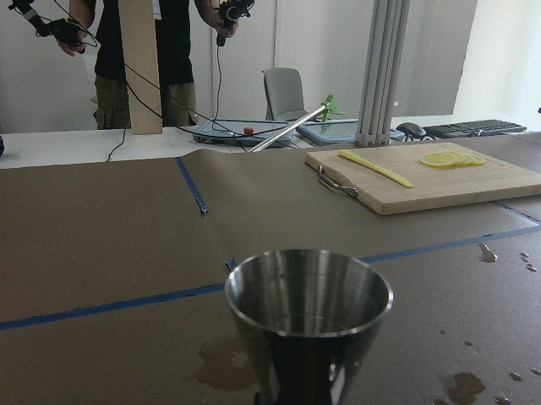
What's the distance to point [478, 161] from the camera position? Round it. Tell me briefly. Point [478, 161] sits 67 centimetres from the camera.
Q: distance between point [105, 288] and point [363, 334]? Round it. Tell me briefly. From point [105, 288] to point [363, 334] it is 26 centimetres.
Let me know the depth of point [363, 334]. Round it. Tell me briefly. The camera sees point [363, 334] at a depth of 16 centimetres.
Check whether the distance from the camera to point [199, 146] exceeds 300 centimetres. No.
